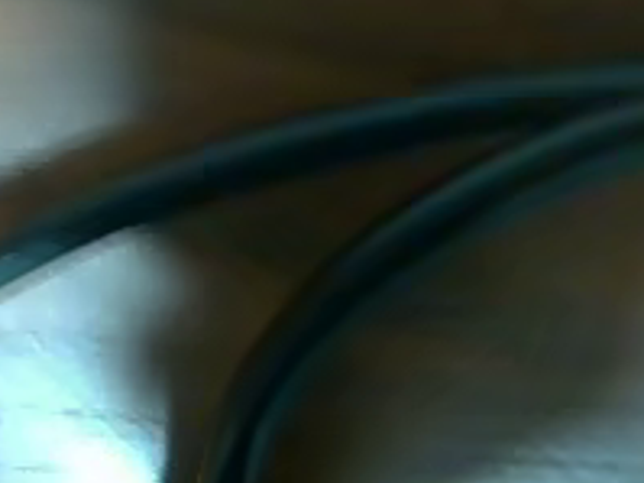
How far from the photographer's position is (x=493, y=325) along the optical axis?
8.4 cm

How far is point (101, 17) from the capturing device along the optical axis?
0.078 m

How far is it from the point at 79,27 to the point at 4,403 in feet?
0.117

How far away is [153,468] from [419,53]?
44mm

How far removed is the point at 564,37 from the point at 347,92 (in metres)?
0.015

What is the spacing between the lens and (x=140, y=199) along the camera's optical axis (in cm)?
8.3

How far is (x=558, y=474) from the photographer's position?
0.291 feet

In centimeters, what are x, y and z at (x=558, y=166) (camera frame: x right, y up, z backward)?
(1.7, 0.5, -7.8)

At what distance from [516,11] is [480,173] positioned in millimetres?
12

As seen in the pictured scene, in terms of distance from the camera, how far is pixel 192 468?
3.67 inches

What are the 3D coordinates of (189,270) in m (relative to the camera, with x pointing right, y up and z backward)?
(-0.011, -0.002, -0.085)

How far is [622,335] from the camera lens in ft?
0.273

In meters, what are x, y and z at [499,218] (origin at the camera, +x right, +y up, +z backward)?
(0.013, 0.002, -0.080)

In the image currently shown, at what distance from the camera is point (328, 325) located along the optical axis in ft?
0.279

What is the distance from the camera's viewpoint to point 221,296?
86 mm

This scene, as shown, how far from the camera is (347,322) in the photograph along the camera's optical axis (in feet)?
0.281

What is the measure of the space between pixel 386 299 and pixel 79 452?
3.2 centimetres
